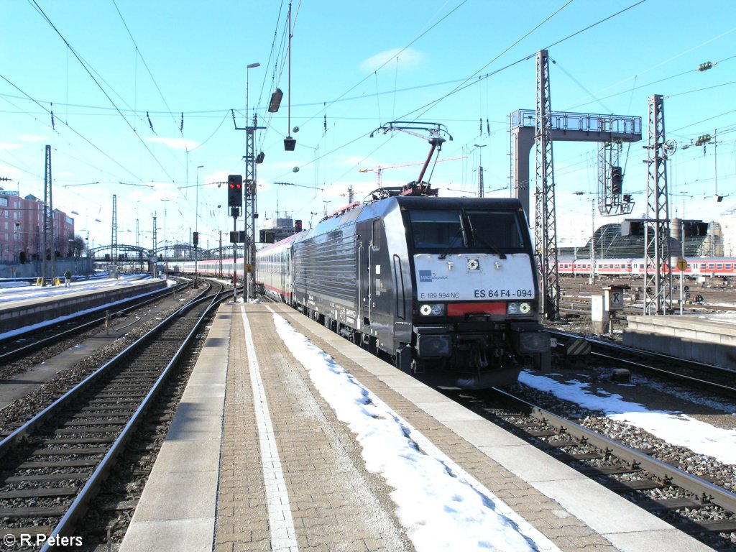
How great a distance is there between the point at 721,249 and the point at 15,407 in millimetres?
85124

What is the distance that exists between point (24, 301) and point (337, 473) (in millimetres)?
24754

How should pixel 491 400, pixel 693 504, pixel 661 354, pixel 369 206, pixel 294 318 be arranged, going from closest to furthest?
pixel 693 504, pixel 491 400, pixel 369 206, pixel 661 354, pixel 294 318

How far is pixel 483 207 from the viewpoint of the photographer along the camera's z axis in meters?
9.52

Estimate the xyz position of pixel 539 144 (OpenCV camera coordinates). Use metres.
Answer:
(6.27, -4.80, 20.91)

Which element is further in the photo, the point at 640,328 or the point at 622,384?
the point at 640,328

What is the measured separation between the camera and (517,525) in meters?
3.99

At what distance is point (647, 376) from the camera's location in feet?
38.2

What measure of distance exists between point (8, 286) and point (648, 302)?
45791 millimetres

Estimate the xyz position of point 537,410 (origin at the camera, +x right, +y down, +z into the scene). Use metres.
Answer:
(2.41, 1.90, 8.12)

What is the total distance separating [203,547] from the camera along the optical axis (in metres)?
3.69

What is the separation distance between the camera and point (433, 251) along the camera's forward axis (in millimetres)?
8969

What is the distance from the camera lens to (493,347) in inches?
355

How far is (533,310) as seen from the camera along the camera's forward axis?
909 centimetres

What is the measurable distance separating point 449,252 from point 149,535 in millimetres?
6194

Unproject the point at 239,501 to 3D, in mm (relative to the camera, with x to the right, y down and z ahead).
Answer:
(-989, 1737, 4406)

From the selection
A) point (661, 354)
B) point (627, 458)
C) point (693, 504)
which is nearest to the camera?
point (693, 504)

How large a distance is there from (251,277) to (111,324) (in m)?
9.30

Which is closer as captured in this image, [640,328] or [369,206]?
[369,206]

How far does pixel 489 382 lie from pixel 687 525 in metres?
4.30

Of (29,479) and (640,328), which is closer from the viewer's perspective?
(29,479)

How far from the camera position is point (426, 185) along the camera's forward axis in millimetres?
11414

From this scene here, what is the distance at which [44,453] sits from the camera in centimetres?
641
